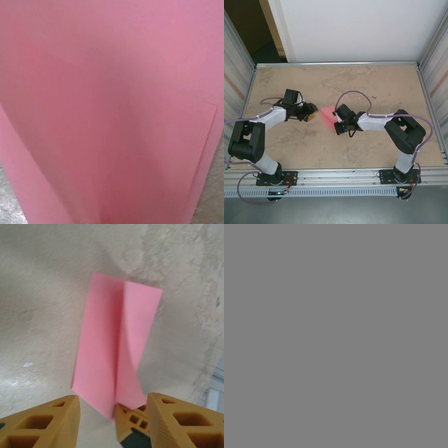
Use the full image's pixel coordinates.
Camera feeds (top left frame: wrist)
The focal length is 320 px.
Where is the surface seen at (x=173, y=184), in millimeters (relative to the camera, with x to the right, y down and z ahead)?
(17, 21, 89)

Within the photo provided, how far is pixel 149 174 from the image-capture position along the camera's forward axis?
9.1cm

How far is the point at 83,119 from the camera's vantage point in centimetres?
9.6

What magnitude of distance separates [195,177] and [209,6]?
1.88 inches

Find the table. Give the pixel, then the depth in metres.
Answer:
(1, 205), 0.102 metres

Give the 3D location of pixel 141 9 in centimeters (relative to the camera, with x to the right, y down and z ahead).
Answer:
(0.9, -3.0, 9.3)

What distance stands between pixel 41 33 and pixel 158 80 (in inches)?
1.60

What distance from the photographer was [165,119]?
0.297ft

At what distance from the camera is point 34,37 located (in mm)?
101

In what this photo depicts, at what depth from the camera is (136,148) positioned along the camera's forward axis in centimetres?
9.2

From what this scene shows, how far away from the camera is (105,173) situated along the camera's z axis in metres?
0.094

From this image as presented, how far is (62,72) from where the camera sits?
0.099 meters

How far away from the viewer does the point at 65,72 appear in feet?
0.323

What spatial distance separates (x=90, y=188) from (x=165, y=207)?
23 mm
